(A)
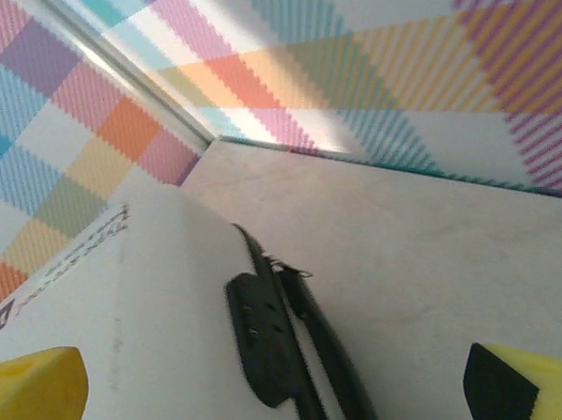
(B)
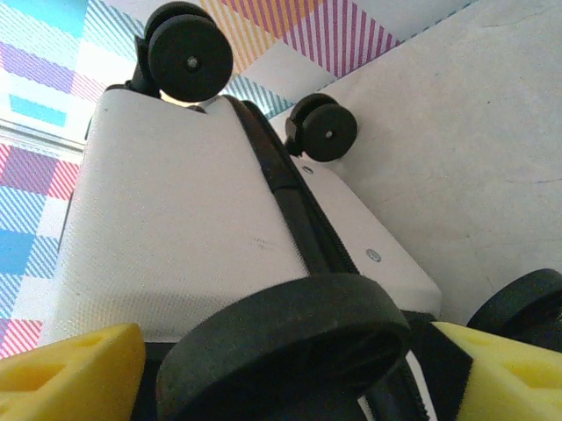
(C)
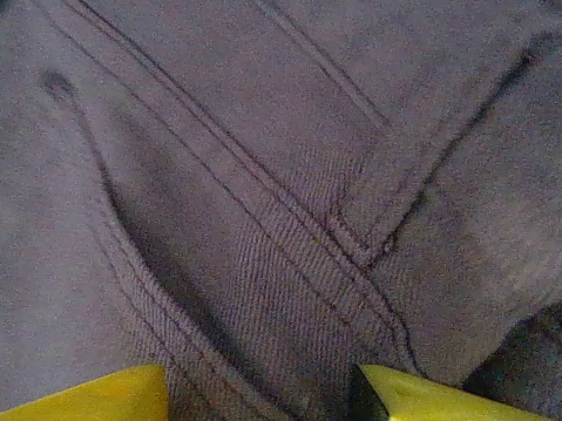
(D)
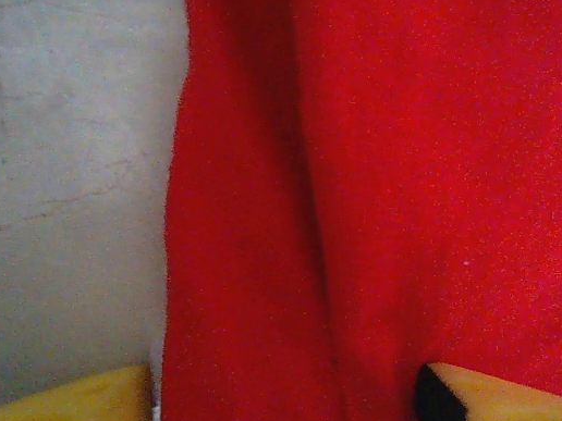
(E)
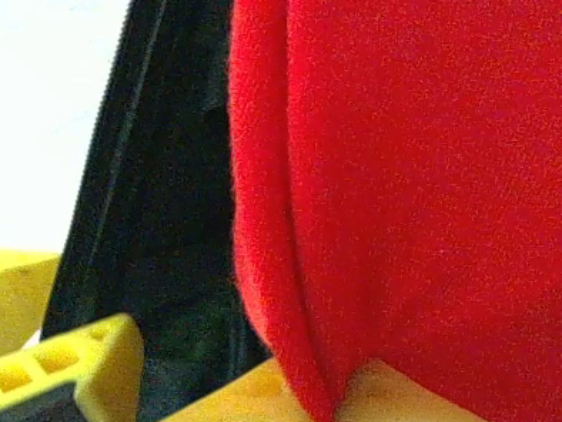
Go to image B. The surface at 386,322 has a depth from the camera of 3.1 in.
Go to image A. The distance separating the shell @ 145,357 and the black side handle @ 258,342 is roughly 2.3 in.
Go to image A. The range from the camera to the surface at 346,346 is 14.4 in.
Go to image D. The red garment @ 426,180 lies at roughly 3.2 in from the camera.
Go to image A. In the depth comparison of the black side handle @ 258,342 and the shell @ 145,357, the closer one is the shell.
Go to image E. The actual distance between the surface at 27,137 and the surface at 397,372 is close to 15.7 in.
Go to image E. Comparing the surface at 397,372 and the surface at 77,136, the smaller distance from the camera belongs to the surface at 397,372.
